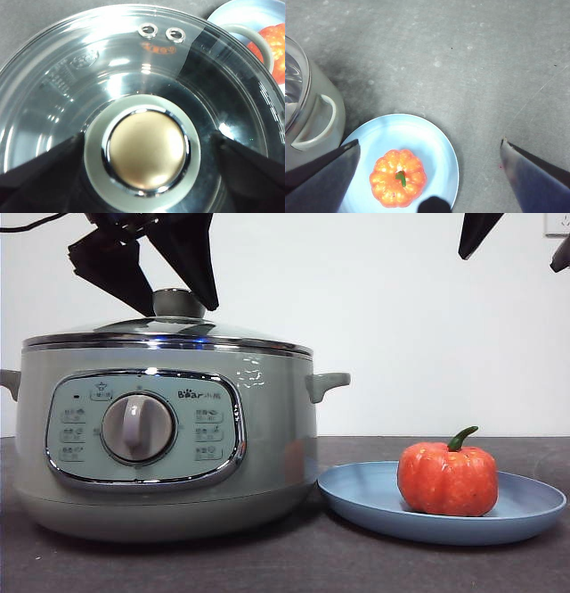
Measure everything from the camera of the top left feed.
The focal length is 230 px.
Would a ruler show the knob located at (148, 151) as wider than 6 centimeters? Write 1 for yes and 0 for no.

0

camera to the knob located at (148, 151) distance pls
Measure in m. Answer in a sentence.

Relative to the camera, the knob located at (148, 151) sits at a depth of 0.116 meters.

